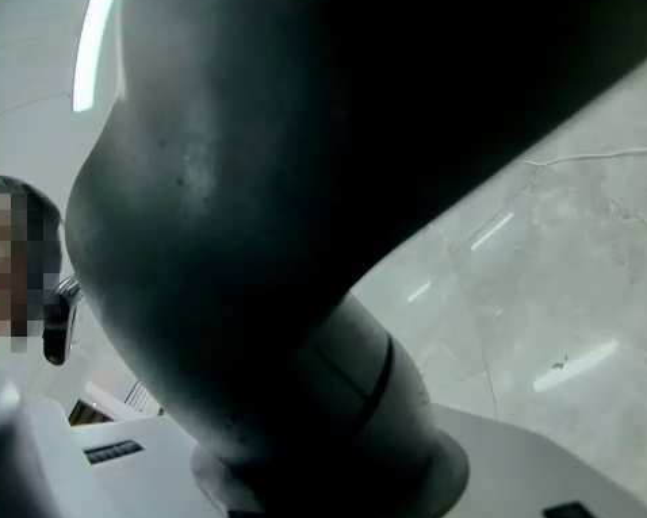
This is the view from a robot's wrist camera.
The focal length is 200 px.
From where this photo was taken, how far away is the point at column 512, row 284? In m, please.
~0.346 metres
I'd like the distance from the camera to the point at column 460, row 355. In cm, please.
~36.7 centimetres
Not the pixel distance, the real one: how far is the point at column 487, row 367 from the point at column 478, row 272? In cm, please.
~25.9 centimetres
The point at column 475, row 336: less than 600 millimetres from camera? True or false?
true
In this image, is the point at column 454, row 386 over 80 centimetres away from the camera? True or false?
false
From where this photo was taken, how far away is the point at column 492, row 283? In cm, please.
~40.0 centimetres
